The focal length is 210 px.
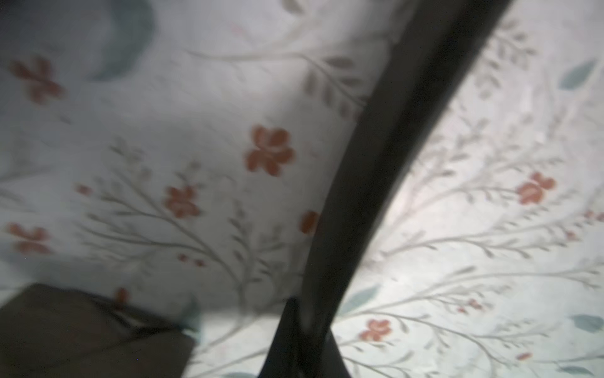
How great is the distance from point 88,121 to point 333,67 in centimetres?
7.7

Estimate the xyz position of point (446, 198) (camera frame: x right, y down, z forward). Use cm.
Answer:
(5.6, 0.4, 8.2)

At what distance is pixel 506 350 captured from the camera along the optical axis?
11.6 centimetres

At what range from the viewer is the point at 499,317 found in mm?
107

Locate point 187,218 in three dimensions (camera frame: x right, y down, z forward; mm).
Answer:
(-42, 10, 78)

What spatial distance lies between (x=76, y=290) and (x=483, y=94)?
0.167m

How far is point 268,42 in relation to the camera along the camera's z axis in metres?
0.061

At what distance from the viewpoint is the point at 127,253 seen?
0.081 metres

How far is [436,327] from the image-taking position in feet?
0.348

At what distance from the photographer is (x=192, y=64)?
6.2 cm

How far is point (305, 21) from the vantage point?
6.0 centimetres

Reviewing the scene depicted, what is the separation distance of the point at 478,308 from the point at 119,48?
172 millimetres

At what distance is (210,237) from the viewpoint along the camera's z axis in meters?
0.081

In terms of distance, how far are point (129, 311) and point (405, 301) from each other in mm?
123

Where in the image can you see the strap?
[392,147]
